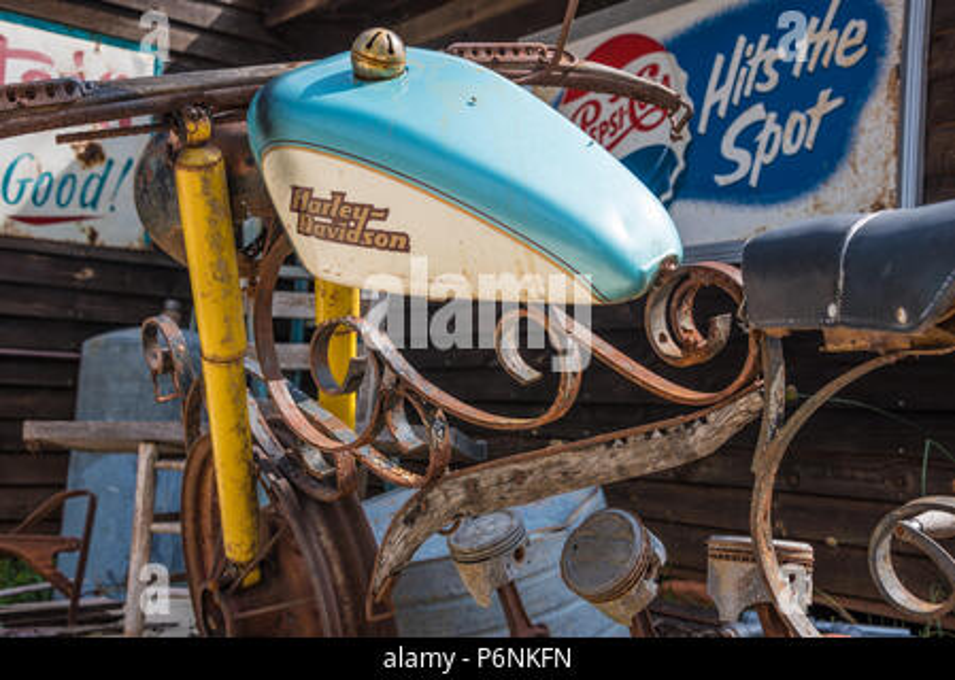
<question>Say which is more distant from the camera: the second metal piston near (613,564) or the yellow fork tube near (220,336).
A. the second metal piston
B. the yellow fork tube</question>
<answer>B</answer>
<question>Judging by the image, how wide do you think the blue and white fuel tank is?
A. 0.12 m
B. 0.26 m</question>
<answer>B</answer>
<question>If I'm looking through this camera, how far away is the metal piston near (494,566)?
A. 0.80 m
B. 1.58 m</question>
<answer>B</answer>
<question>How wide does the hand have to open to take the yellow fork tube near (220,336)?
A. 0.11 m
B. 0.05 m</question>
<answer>B</answer>
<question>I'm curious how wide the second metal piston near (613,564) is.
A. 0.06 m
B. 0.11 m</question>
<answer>B</answer>
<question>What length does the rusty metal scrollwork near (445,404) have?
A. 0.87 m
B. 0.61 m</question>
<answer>B</answer>
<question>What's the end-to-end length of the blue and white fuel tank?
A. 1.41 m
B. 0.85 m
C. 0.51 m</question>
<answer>C</answer>
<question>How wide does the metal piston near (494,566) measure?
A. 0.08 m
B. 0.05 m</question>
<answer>A</answer>
